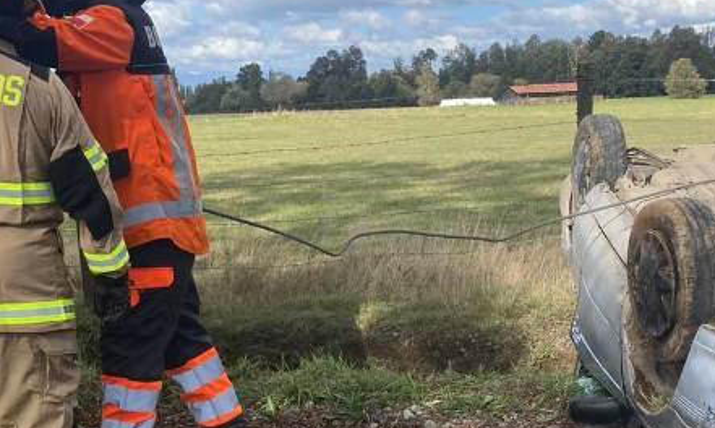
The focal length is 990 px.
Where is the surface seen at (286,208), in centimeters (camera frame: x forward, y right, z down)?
(1485, -105, -8)

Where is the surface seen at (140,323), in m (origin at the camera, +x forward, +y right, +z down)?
(3.67, -0.79, 0.40)

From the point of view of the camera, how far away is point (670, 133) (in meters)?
16.6

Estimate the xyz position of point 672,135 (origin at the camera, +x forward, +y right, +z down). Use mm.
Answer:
(16215, 5202, -1300)

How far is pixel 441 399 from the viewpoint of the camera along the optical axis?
15.8ft

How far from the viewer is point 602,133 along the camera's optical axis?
4958 mm

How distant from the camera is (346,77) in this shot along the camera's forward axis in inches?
1442

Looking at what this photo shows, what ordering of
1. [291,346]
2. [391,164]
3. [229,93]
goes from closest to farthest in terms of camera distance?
[291,346], [391,164], [229,93]

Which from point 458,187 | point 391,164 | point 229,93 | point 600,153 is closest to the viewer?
point 600,153

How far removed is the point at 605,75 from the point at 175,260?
6.83m

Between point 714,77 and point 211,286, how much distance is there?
495 inches

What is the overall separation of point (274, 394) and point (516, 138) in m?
24.3

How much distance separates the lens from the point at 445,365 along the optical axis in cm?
591

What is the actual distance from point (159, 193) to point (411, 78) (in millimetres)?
35637

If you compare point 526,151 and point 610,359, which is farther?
point 526,151

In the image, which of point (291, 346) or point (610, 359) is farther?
point (291, 346)

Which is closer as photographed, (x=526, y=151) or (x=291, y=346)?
(x=291, y=346)

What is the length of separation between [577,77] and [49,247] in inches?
209

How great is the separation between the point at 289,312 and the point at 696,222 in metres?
3.44

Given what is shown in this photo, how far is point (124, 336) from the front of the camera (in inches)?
145

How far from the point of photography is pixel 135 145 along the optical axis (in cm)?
366

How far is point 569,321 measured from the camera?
5.98 m

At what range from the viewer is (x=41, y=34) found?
11.1ft
